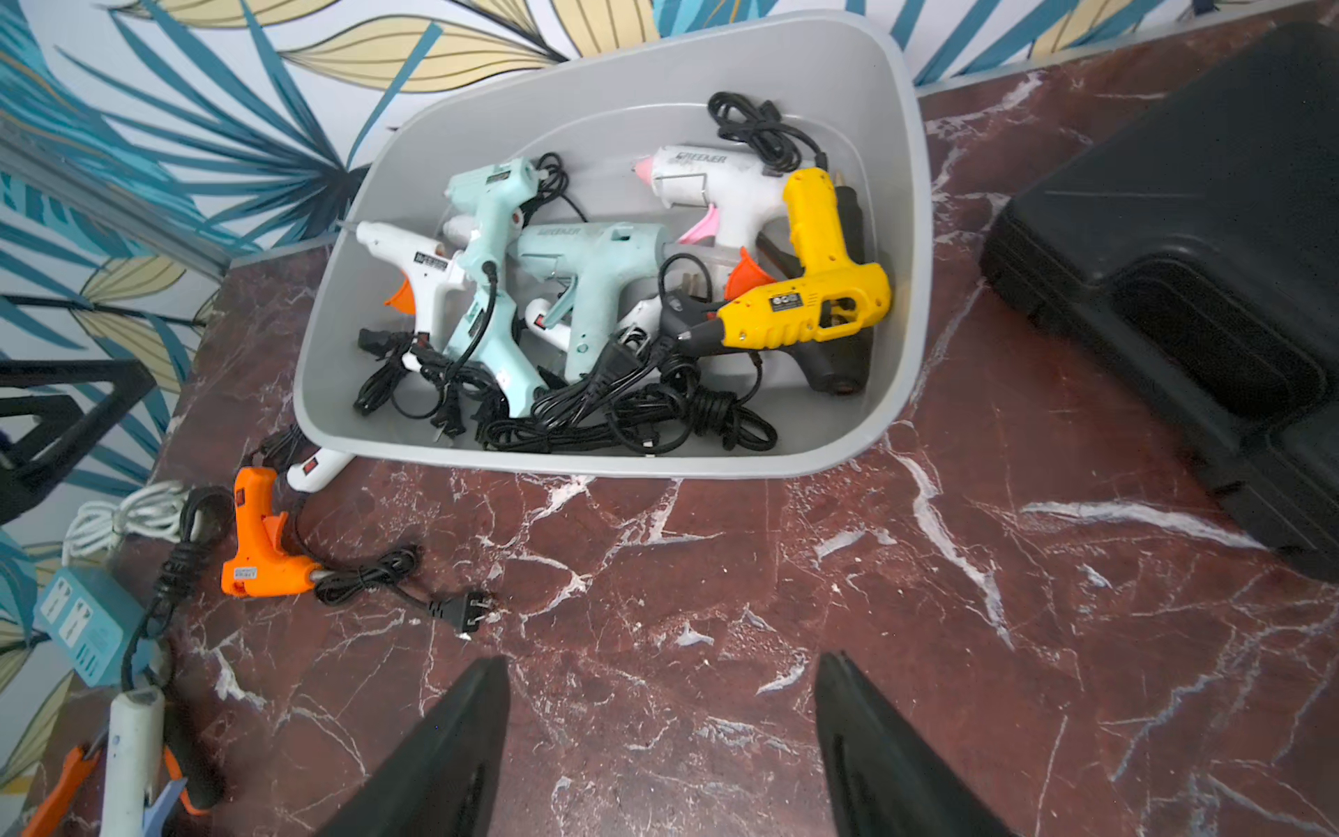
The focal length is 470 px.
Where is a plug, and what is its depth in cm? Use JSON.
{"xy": [462, 612], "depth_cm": 35.2}
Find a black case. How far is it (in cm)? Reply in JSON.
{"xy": [1164, 254], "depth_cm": 24.7}
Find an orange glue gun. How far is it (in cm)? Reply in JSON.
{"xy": [267, 570], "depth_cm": 41.5}
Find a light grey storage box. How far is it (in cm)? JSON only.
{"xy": [602, 109], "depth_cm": 42.9}
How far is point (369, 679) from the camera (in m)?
0.377
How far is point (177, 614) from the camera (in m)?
0.463
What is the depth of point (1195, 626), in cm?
24.4
